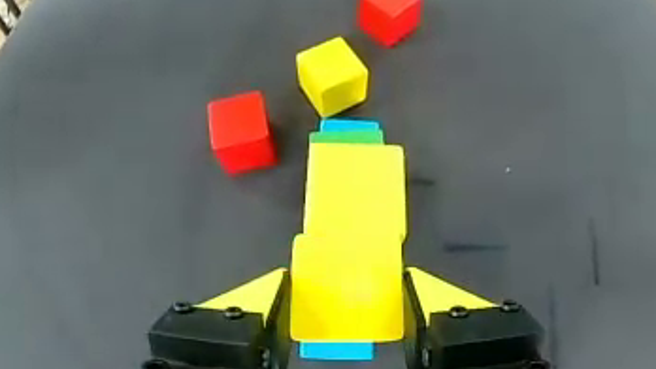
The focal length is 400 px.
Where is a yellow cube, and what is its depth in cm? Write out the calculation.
Position in the image: (334, 78)
Endpoints: (318, 46), (349, 108)
Size in the image = √((349 - 318)² + (108 - 46)²) = 69 px
Real size ≈ 4.0 cm
Distance = focal length × real size / size in the image = 400 × 4.0 / 69 = 23.2 cm
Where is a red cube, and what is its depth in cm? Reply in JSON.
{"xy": [389, 12], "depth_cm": 24.4}
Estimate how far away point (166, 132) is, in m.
0.23
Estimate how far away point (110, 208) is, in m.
0.20
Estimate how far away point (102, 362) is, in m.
0.15
